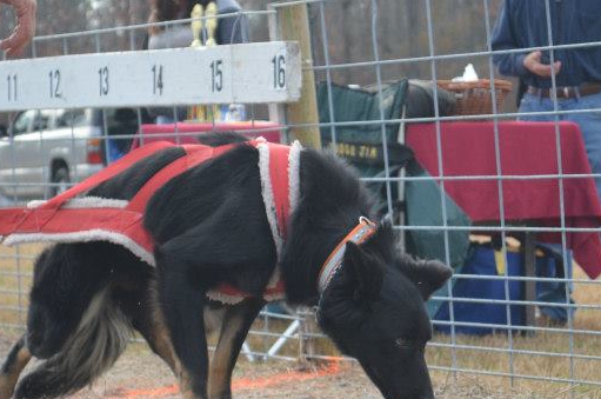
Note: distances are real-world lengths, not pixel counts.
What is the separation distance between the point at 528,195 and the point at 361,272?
2.28 metres

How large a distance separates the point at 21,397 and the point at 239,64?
1.75 meters

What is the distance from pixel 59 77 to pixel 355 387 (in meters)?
2.27

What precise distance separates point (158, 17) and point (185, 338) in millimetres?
3566

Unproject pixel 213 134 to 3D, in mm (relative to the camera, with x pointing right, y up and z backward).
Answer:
(-301, 223, -4259)

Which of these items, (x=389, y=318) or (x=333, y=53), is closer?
(x=389, y=318)

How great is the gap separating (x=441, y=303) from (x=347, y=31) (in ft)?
38.9

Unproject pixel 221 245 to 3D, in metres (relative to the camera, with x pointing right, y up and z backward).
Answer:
(-0.24, -0.14, -3.75)

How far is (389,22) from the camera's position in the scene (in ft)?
54.8

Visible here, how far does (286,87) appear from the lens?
5.22 meters

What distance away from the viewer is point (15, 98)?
626cm

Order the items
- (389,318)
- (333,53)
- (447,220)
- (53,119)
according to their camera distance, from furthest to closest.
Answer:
1. (333,53)
2. (53,119)
3. (447,220)
4. (389,318)

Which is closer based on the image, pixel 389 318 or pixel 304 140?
pixel 389 318

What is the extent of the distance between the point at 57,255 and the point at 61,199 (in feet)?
0.65

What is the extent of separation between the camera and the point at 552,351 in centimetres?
526

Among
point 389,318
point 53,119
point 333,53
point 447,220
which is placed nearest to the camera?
point 389,318

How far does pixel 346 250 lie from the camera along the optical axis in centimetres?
351

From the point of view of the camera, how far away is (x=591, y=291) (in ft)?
22.9

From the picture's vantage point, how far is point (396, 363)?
142 inches

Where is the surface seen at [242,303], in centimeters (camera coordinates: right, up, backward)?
(-20, -35, -415)

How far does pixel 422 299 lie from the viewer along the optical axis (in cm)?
374

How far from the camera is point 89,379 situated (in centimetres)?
428

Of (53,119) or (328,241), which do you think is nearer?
(328,241)
